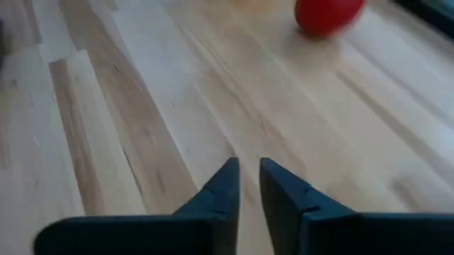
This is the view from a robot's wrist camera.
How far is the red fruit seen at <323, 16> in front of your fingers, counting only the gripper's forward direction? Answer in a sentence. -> In the gripper's forward direction, the gap from the tips to the red fruit seen at <323, 16> measures 16 cm.
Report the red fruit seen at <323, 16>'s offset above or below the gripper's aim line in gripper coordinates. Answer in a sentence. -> For the arm to point straight at the red fruit seen at <323, 16>, its up/down shift in the gripper's frame is 8 cm up.
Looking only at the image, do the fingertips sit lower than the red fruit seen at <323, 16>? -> Yes.
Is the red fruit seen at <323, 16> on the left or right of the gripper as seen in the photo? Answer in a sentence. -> With respect to the fingers, the red fruit seen at <323, 16> is located on the right.
